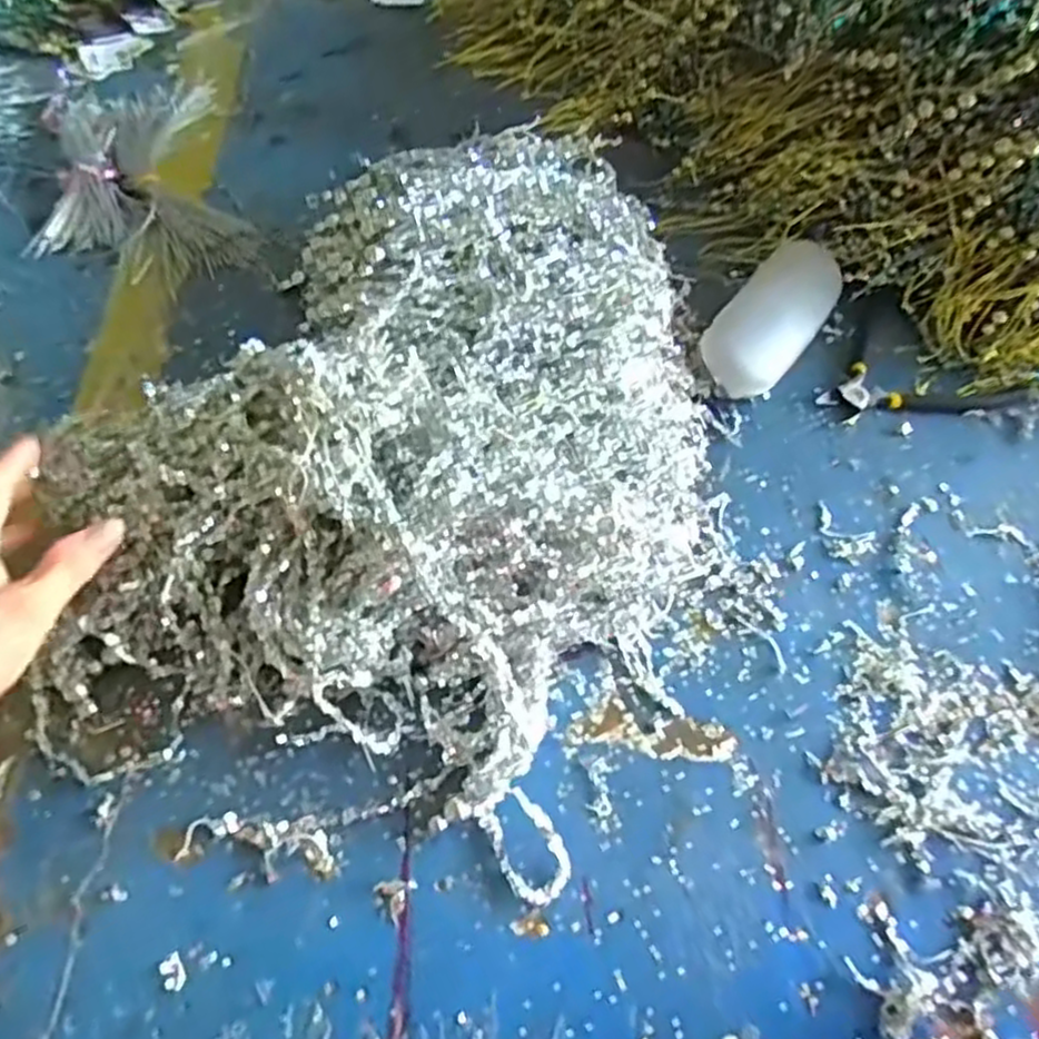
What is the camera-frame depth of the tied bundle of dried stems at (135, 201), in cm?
64.9
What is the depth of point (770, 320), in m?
0.55
